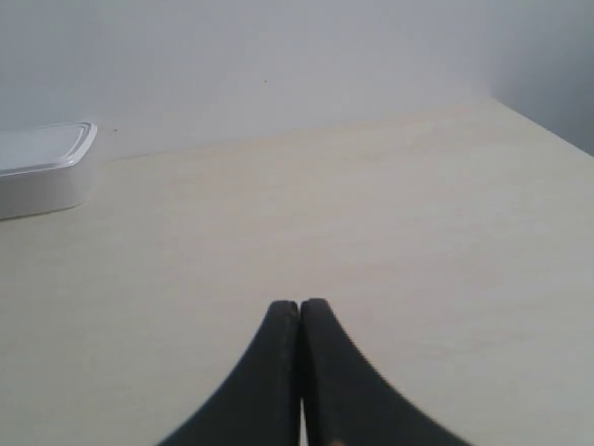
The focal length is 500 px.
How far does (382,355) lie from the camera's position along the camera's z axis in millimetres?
366

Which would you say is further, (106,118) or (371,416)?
(106,118)

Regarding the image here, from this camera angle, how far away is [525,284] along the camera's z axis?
0.416 m

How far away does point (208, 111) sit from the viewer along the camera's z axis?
705mm

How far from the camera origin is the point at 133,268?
483 mm

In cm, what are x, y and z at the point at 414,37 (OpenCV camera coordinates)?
(16.6, -26.1, 69.7)

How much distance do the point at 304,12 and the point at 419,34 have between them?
0.556 ft

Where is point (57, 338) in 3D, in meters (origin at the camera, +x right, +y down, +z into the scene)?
(-0.194, 0.093, 0.411)

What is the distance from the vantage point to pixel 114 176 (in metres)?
0.665

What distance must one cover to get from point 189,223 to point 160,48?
25.9cm

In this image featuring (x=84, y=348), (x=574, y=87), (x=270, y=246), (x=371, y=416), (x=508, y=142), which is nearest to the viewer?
(x=371, y=416)

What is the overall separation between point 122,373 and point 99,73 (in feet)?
1.427

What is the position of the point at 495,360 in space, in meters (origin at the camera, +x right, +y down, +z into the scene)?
(0.137, 0.095, 0.354)

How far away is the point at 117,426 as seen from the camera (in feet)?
1.102

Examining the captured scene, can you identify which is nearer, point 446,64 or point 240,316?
point 240,316

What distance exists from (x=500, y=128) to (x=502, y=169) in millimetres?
124

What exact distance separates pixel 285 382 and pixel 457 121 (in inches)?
27.36

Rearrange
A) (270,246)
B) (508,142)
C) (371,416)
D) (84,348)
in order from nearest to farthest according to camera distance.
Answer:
(371,416), (84,348), (270,246), (508,142)

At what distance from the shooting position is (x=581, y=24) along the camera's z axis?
731mm

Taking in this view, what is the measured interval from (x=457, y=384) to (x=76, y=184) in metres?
0.476

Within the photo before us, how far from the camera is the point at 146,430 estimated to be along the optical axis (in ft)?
1.086

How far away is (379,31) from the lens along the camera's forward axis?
684mm
